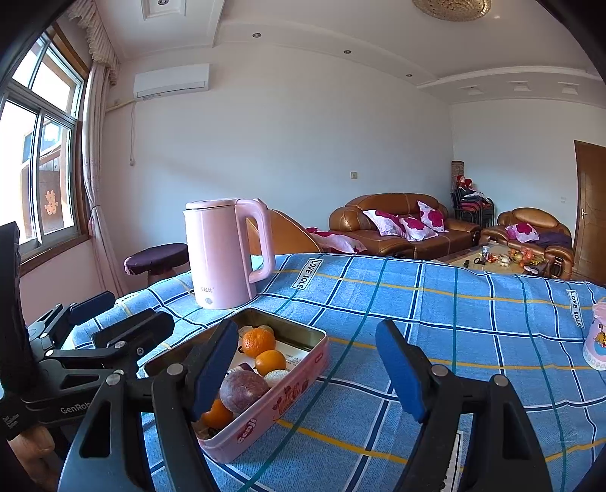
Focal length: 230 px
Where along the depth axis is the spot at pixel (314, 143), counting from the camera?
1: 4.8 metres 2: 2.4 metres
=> 2
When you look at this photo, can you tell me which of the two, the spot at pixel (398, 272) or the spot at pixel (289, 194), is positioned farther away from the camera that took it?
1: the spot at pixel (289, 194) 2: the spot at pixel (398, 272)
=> 1
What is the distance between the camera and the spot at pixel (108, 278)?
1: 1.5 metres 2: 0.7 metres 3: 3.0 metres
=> 1
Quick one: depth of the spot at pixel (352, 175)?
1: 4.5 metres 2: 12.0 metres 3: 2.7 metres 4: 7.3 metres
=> 3
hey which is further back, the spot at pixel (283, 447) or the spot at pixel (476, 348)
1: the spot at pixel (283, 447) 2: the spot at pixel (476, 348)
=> 2
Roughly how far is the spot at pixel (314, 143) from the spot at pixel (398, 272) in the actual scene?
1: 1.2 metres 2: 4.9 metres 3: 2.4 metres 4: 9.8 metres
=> 3
